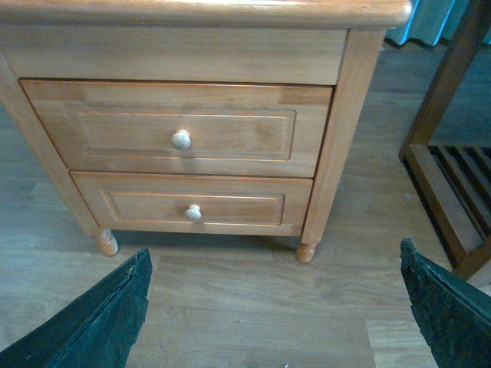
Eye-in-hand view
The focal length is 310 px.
How far forward until the jaws are level with the closed drawer near (116,130)?
A. 12 in
B. 6 in
=> A
For alignment with the closed drawer near (116,130), what lateral step should the arm take?
A. 7 in to the left
B. 7 in to the right
=> A
